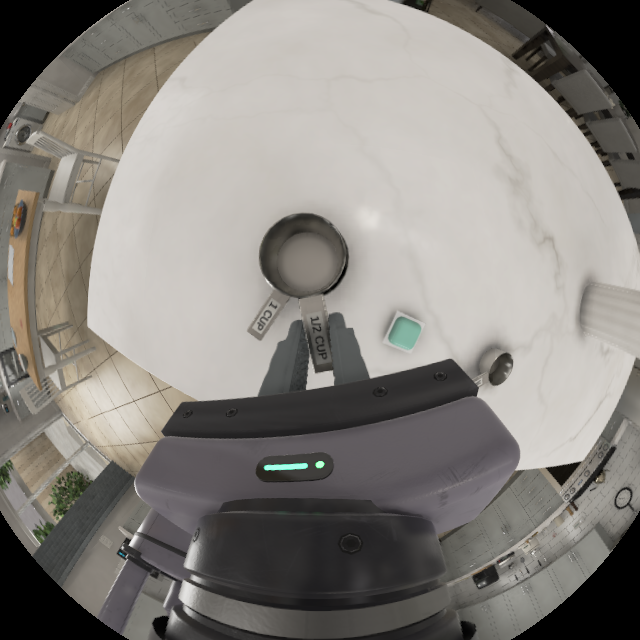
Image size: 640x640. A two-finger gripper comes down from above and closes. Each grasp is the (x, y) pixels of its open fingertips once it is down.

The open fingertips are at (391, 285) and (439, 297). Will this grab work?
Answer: No

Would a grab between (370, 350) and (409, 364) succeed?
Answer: No

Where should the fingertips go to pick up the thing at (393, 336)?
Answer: [[381, 323], [421, 337]]

